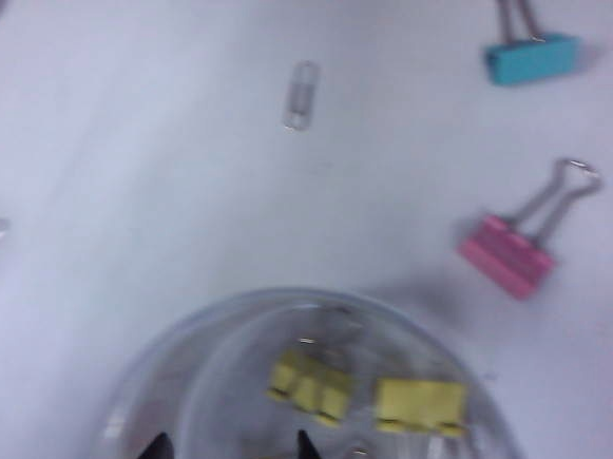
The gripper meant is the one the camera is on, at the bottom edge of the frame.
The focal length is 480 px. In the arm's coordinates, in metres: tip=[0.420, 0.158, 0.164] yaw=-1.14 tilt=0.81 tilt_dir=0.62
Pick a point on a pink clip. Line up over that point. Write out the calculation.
Pink clip: at (508, 256)
Where the gripper would land: (297, 412)
Gap right in the picture ≈ 0.068 m
Gap up in the picture ≈ 0.050 m
Picture right, in the arm's axes = (cos(yaw), sin(yaw)) = (cos(-1.14), sin(-1.14)) = (0.418, -0.909)
Picture up, in the arm's axes = (-sin(yaw), cos(yaw)) = (0.909, 0.418)
Move = gap right × picture right + gap up × picture up = 0.068 × (0.418, -0.909) + 0.050 × (0.909, 0.418) = (0.074, -0.041) m
Target = tip + move = (0.420, 0.158) + (0.074, -0.041) = (0.494, 0.117) m
Length of the move = √(0.074² + (-0.041)²) = 0.085 m
Already lined up (within 0.02 m)? 0.085 ≥ 0.02, so no
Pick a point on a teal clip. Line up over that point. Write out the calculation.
Teal clip: at (531, 58)
Where the gripper would land: (297, 412)
Gap right in the picture ≈ 0.079 m
Gap up in the picture ≈ 0.115 m
Picture right, in the arm's axes = (cos(yaw), sin(yaw)) = (cos(-1.14), sin(-1.14)) = (0.418, -0.909)
Picture up, in the arm's axes = (-sin(yaw), cos(yaw)) = (0.909, 0.418)
Move = gap right × picture right + gap up × picture up = 0.079 × (0.418, -0.909) + 0.115 × (0.909, 0.418) = (0.138, -0.024) m
Target = tip + move = (0.420, 0.158) + (0.138, -0.024) = (0.558, 0.134) m
Length of the move = √(0.138² + (-0.024)²) = 0.140 m
Already lined up (within 0.02 m)? 0.140 ≥ 0.02, so no
